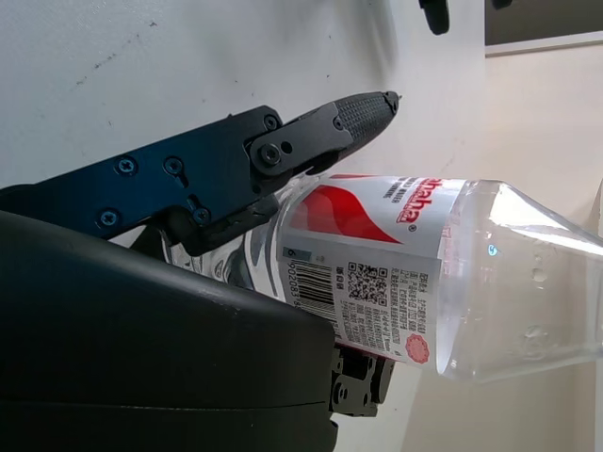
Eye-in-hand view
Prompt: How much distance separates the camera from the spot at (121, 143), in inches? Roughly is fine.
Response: 6

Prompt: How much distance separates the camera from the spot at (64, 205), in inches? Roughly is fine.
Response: 3

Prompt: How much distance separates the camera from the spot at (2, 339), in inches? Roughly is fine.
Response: 2

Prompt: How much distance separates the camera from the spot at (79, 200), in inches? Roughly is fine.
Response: 3

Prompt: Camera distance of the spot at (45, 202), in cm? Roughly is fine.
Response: 7

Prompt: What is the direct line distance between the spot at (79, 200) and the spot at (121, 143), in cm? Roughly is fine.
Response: 9

